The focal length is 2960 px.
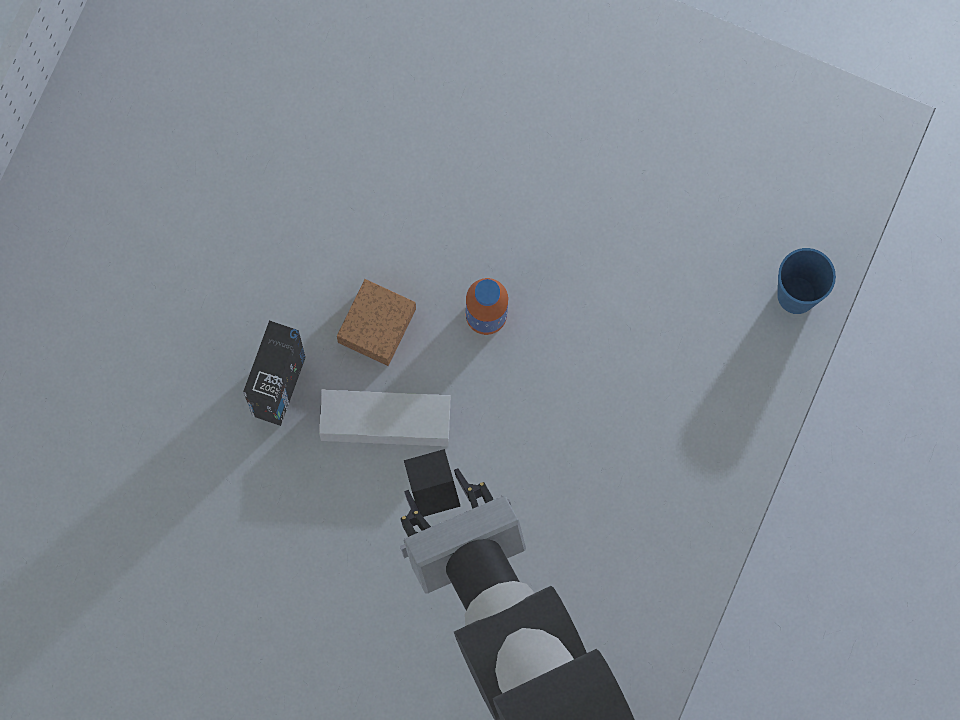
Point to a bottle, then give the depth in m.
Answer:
(486,306), 3.529 m

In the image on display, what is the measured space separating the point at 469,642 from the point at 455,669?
0.388 m

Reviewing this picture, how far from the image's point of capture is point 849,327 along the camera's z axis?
4.535 m

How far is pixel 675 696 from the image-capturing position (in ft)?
11.672

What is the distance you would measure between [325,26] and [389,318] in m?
0.395

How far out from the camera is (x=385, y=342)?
141.46 inches

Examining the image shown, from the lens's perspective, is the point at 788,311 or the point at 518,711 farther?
the point at 788,311

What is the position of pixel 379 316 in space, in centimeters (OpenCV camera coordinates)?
(-12.2, -5.3, 359.9)

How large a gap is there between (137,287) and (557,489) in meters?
0.574

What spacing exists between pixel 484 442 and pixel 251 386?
32.3 centimetres

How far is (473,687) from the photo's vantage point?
355.8 centimetres

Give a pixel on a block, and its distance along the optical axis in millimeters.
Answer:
(384, 418), 3564 millimeters

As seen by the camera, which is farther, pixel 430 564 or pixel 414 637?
pixel 414 637

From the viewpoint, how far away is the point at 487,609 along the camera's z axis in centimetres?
322.2

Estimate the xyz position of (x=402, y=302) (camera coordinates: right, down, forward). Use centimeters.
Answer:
(-9.4, -7.0, 360.3)

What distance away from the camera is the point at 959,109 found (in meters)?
4.603

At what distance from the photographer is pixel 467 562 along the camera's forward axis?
3275 millimetres

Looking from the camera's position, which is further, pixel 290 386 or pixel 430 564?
pixel 290 386

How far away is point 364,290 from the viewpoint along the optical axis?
3.605 meters
